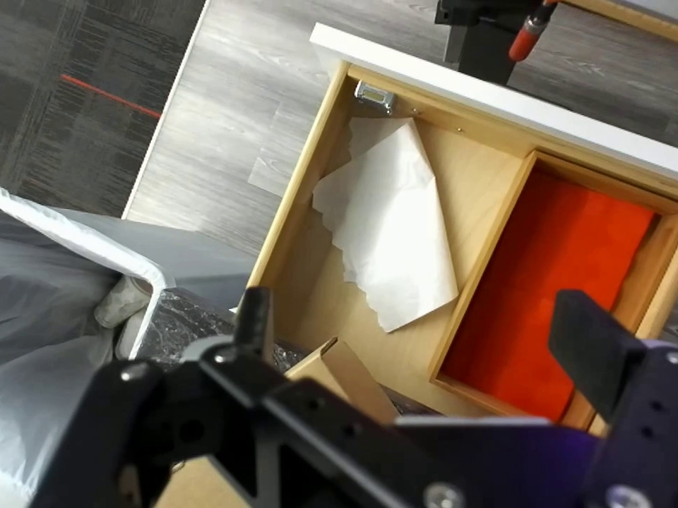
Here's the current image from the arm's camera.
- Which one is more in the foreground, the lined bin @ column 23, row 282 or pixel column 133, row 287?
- The lined bin @ column 23, row 282
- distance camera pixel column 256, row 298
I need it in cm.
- Approximately 14.5 cm
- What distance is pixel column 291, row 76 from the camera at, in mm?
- Approximately 1354 mm
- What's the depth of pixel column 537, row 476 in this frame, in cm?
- Approximately 8.6 cm
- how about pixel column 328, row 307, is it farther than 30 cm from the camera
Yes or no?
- Yes
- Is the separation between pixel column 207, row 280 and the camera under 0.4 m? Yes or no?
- No
